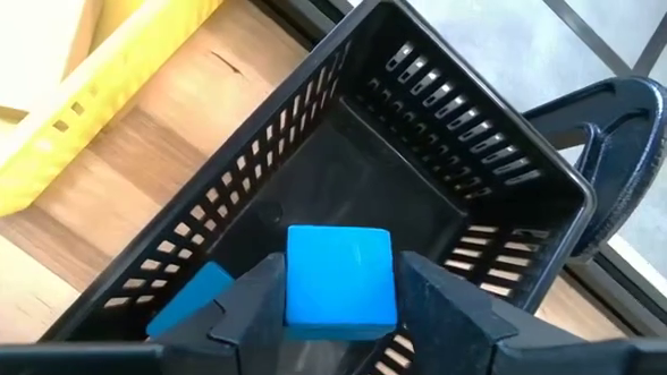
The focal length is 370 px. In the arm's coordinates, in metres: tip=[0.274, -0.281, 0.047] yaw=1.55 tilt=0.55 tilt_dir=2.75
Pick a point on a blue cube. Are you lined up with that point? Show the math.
Blue cube: at (339, 279)
Going straight down, the gripper lands at: (344, 267)
Gap right in the image ≈ -0.004 m
Gap up in the image ≈ -0.003 m
Image right, in the arm's axes = (cos(yaw), sin(yaw)) = (cos(1.55), sin(1.55)) = (0.021, 1.000)
Image up, in the arm's axes = (-sin(yaw), cos(yaw)) = (-1.000, 0.021)
Move = gap right × image right + gap up × image up = -0.004 × (0.021, 1.000) + (-0.003) × (-1.000, 0.021) = (0.003, -0.004) m
Target = tip + move = (0.274, -0.281) + (0.003, -0.004) = (0.277, -0.285) m
Distance to move = √(0.003² + (-0.004)²) = 0.005 m
Lined up (within 0.02 m)? 0.005 < 0.02, so yes
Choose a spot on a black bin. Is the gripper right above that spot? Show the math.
Black bin: at (474, 170)
Going straight down, the gripper lands at: (344, 267)
Gap right in the image ≈ 0.069 m
Gap up in the image ≈ 0.040 m
Image right, in the arm's axes = (cos(yaw), sin(yaw)) = (cos(1.55), sin(1.55)) = (0.021, 1.000)
Image up, in the arm's axes = (-sin(yaw), cos(yaw)) = (-1.000, 0.021)
Move = gap right × image right + gap up × image up = 0.069 × (0.021, 1.000) + 0.040 × (-1.000, 0.021) = (-0.039, 0.070) m
Target = tip + move = (0.274, -0.281) + (-0.039, 0.070) = (0.235, -0.211) m
Distance to move = √((-0.039)² + 0.070²) = 0.080 m
Lined up (within 0.02 m)? 0.080 ≥ 0.02, so no
